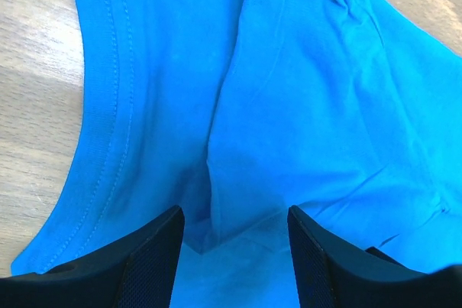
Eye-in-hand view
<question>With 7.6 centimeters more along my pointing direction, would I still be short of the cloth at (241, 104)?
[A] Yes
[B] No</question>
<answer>B</answer>
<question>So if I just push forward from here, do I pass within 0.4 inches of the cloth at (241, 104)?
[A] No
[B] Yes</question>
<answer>A</answer>
